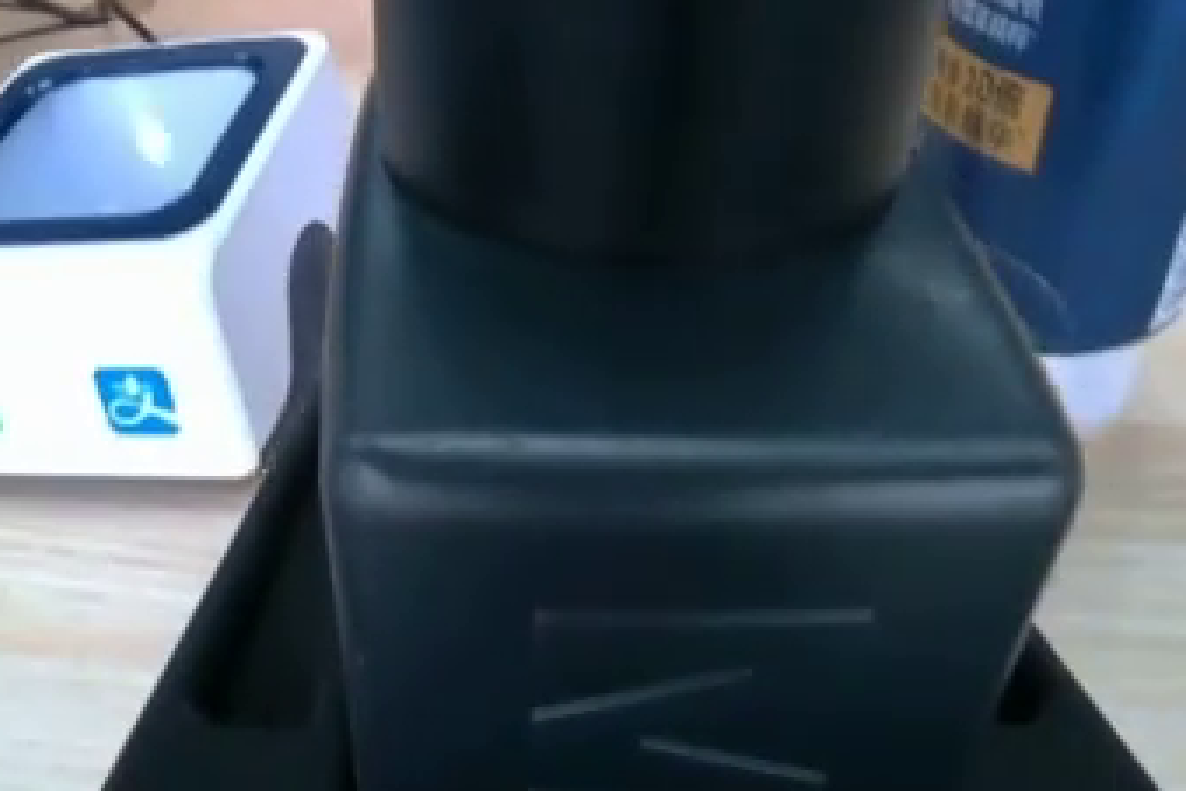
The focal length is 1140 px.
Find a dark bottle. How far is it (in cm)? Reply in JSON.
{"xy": [697, 446], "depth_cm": 5.6}
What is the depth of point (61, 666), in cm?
22.5
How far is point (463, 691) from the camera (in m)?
0.063
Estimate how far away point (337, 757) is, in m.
0.076
